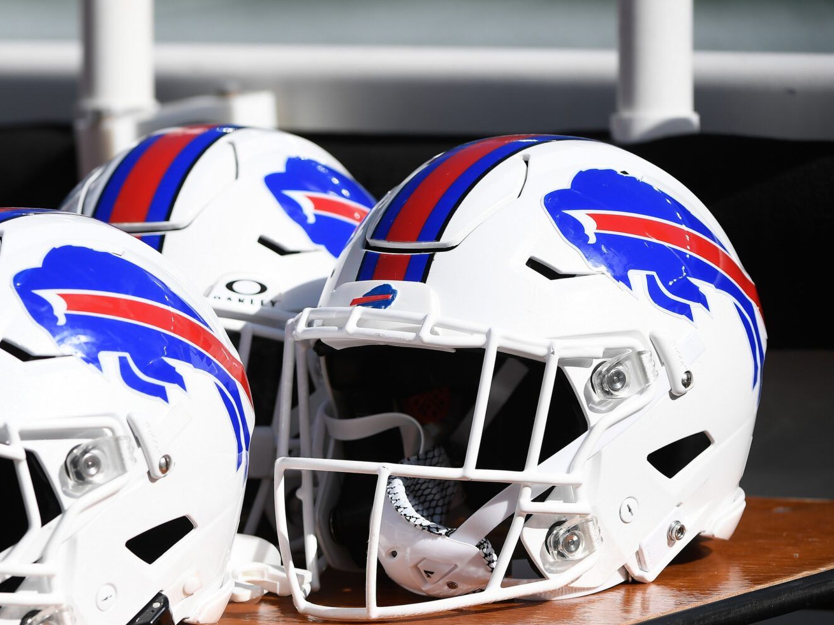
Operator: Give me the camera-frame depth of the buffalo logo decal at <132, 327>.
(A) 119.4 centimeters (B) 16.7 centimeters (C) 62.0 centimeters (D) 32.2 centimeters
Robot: A
